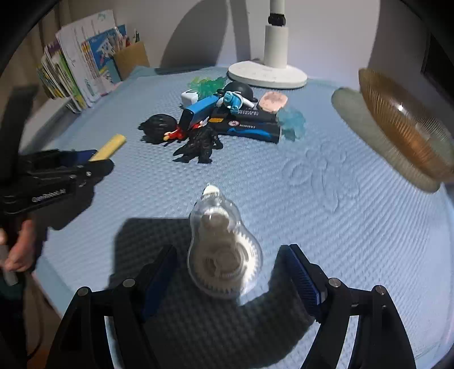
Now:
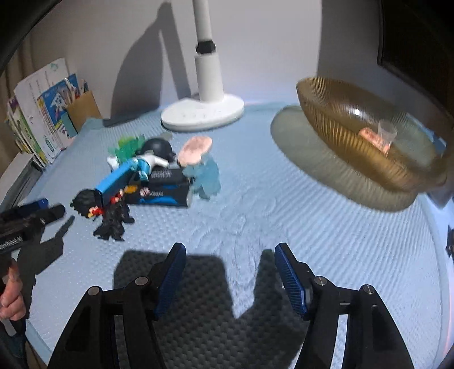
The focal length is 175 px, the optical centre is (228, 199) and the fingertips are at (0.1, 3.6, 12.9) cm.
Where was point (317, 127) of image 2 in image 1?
[376, 107]
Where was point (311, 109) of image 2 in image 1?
[373, 93]
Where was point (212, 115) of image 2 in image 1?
[281, 78]
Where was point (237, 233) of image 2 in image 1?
[322, 170]
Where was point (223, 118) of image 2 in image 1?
[292, 83]
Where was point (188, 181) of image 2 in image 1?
[276, 122]
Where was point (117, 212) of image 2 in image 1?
[209, 134]
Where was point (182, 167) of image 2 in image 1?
[265, 111]
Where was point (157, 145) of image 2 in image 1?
[241, 88]
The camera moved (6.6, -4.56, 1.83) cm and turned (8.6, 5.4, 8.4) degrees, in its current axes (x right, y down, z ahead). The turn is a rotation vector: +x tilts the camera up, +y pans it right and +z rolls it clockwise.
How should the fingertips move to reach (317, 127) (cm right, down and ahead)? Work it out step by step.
Same point in image 1: (376, 107)
Lens distortion: too large to triangulate
Estimated depth ~ 16.5 cm
Right of the camera ~ 10.0 cm
Down from the camera ~ -8.1 cm
Offset = (right, down, depth) - fingertips = (10.0, -8.1, 16.5) - (0.1, 3.6, 12.9) = (9.9, -11.7, 3.6) cm
Between the fingers? no
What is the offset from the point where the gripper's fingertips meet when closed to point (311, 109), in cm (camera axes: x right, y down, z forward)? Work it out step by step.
Same point in image 1: (373, 93)
Lens distortion: too large to triangulate
Estimated depth ~ 15.6 cm
Right of the camera ~ 9.0 cm
Down from the camera ~ -9.7 cm
Offset = (right, down, depth) - fingertips = (9.0, -9.7, 15.6) - (0.1, 3.6, 12.9) = (8.9, -13.3, 2.7) cm
Between the fingers? no
